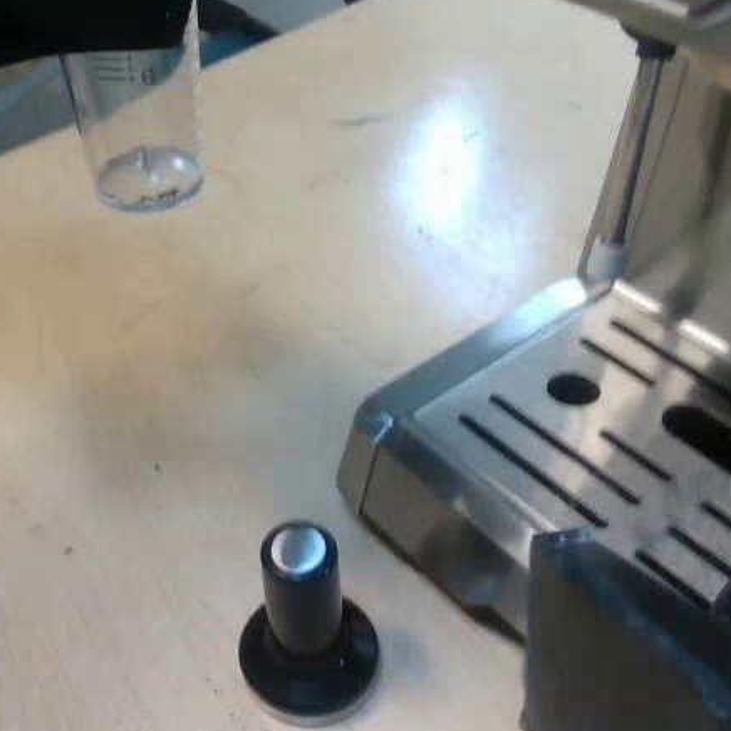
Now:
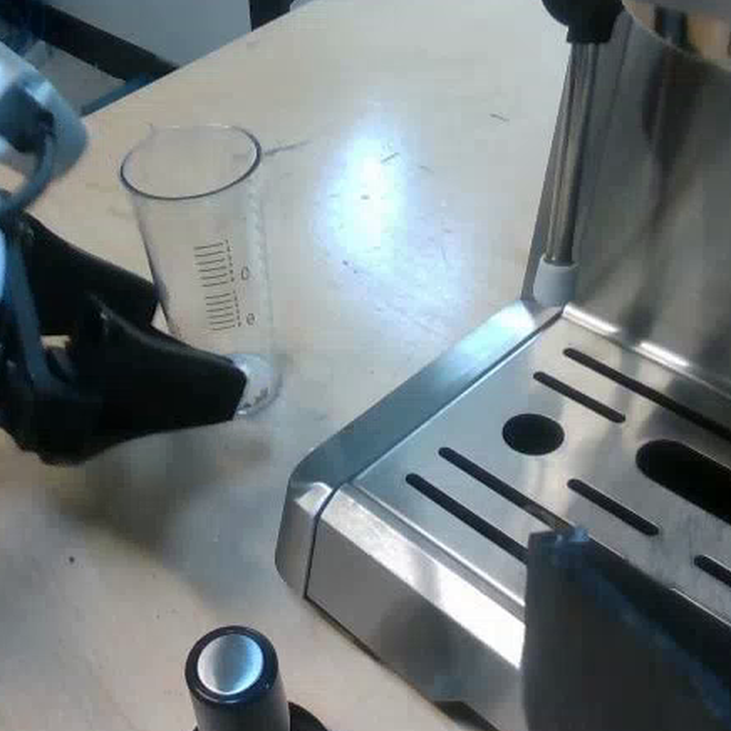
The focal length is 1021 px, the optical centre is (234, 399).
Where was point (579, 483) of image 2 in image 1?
[609, 433]
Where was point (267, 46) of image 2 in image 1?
[364, 21]
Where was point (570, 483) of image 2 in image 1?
[602, 433]
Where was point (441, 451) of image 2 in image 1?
[492, 398]
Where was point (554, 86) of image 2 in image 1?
[631, 81]
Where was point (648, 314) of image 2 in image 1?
[690, 298]
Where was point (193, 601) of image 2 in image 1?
[262, 509]
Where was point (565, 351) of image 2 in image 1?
[611, 322]
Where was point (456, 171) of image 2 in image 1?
[531, 154]
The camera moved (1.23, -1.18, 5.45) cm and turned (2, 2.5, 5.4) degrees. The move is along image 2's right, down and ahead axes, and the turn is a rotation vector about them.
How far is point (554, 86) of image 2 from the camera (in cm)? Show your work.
In image 1: (631, 81)
Lens distortion: small
Without the rotation = (631, 81) rotated by (-2, -2.5, -5.4) degrees = (548, 91)
Parallax in x = 548 − 554 = -6 px, too small to triangulate
Depth ≈ 59.7 cm
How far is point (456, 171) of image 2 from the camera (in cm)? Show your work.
In image 1: (531, 154)
Lens distortion: small
Without the rotation = (531, 154) rotated by (-2, -2.5, -5.4) degrees = (459, 170)
Parallax in x = 459 − 456 = 3 px, too small to triangulate
Depth ≈ 54.7 cm
